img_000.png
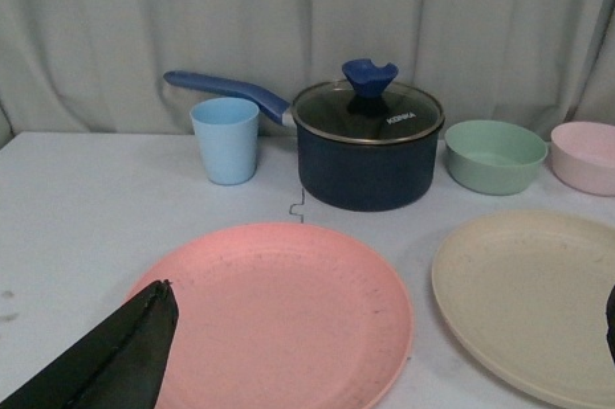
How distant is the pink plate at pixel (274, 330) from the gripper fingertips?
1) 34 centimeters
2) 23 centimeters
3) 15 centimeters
1
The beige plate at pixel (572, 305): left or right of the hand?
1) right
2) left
1
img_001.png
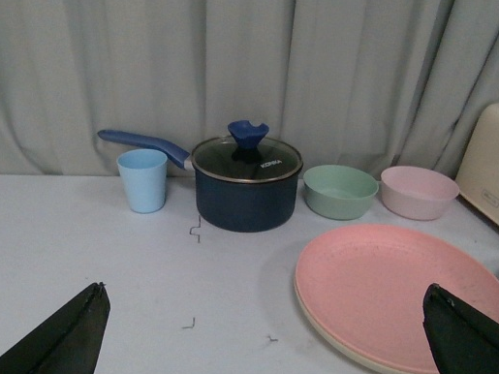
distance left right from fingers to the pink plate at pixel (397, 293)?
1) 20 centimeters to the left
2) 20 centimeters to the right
2
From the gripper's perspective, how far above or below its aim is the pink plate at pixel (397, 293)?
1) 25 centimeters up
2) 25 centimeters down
2
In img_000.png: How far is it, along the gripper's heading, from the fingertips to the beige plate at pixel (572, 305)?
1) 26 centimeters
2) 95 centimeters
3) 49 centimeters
1
